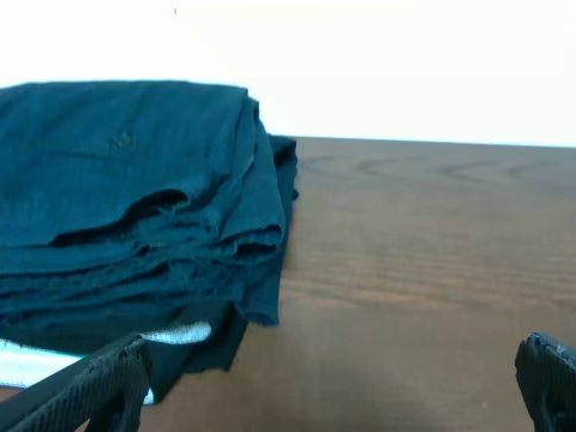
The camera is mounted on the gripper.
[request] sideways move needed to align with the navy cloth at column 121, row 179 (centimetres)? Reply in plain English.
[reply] Lining my fingers up with the navy cloth takes a sideways move of 16.1 cm left.
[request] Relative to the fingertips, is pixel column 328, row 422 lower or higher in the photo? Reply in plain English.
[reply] Pixel column 328, row 422 is lower in the photo.
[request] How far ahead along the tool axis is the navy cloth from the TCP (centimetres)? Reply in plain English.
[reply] Along where the gripper points, the separation between its tips and the navy cloth is 20.2 cm.
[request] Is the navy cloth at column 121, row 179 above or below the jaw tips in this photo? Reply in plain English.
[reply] In the photo, the navy cloth at column 121, row 179 is above the jaw tips.
